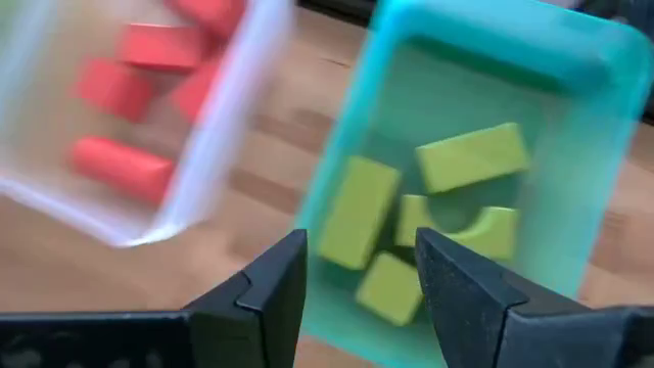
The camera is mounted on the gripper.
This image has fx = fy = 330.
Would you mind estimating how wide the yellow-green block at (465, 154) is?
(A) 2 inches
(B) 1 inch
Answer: (B)
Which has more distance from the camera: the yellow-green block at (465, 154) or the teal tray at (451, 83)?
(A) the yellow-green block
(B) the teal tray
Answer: (B)
